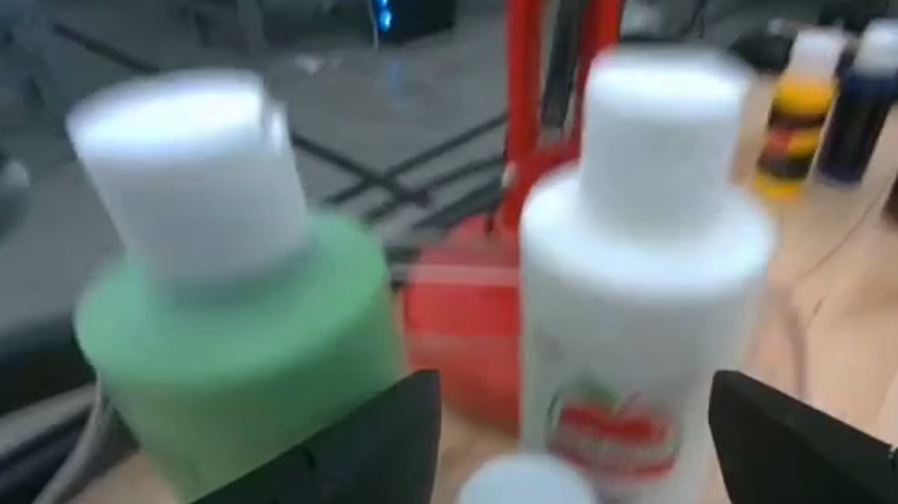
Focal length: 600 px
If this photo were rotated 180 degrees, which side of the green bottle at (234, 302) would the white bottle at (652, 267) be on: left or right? Left.
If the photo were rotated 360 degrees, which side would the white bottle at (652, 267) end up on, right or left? Right.
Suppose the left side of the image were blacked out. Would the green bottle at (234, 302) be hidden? Yes.
